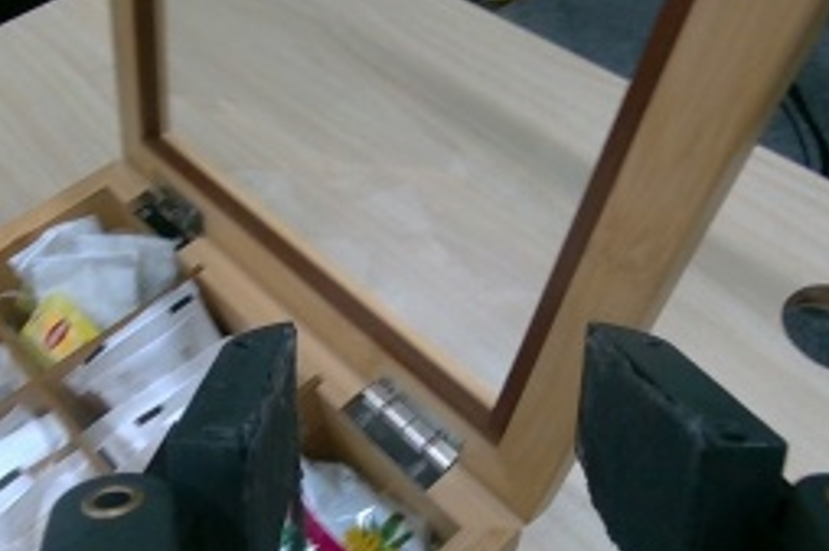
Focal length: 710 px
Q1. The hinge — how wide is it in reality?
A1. 0.6 in.

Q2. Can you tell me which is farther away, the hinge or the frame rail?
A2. The hinge.

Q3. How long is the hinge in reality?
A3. 1.5 in.

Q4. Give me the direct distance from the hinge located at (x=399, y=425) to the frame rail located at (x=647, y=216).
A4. 4.3 in.

